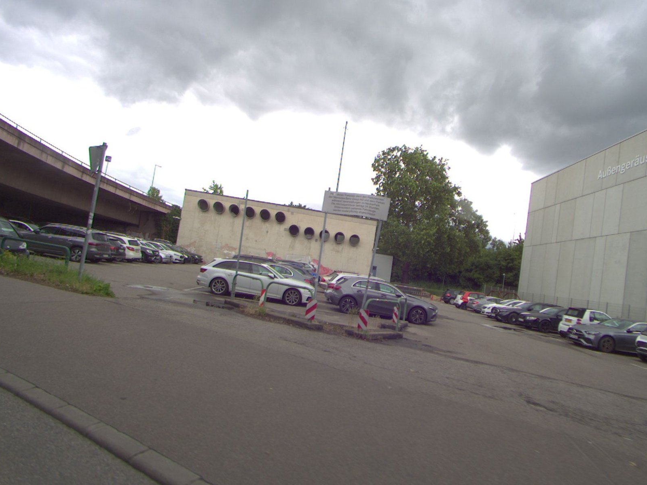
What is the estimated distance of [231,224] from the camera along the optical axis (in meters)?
39.8

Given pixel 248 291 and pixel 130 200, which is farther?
pixel 130 200

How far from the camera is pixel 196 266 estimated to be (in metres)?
31.8

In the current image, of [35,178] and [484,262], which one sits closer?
[35,178]

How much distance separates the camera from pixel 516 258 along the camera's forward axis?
230 feet

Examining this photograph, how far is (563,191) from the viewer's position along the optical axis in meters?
43.3

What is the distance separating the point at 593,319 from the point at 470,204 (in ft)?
112

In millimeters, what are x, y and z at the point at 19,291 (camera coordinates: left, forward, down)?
(5341, 7354, 833)

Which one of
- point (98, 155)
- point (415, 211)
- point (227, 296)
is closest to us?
point (98, 155)

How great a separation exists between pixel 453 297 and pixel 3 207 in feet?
204

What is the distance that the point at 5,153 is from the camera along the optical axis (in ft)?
112

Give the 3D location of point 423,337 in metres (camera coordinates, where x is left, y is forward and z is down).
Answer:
(-3.07, 11.97, 2.78)

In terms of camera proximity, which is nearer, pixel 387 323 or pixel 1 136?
pixel 387 323

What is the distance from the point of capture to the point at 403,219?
52.2 metres

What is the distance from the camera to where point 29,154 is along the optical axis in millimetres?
33106

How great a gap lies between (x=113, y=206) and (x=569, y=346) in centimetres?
5339

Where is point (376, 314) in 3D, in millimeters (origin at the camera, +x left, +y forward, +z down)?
(-2206, 16376, 2882)

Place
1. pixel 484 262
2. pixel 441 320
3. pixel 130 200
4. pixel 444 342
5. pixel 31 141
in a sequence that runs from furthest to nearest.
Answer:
pixel 484 262, pixel 130 200, pixel 31 141, pixel 441 320, pixel 444 342

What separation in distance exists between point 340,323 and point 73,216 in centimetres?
5962

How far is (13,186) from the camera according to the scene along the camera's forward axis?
123 ft

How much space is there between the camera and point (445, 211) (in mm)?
47587

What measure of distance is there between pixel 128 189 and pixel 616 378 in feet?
165

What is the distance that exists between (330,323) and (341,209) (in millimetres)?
3331
